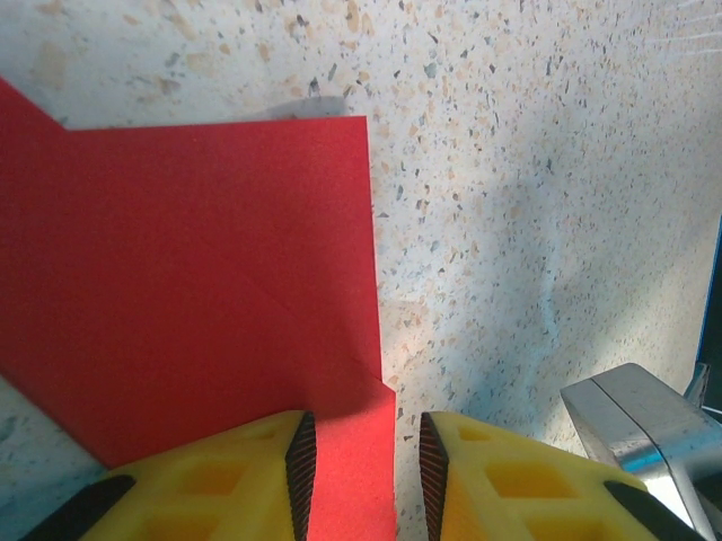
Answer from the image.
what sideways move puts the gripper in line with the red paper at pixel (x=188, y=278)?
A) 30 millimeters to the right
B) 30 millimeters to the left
B) 30 millimeters to the left
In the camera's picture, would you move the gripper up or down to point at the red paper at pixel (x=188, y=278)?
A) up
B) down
A) up
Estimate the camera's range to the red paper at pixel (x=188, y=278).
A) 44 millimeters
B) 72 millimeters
B) 72 millimeters
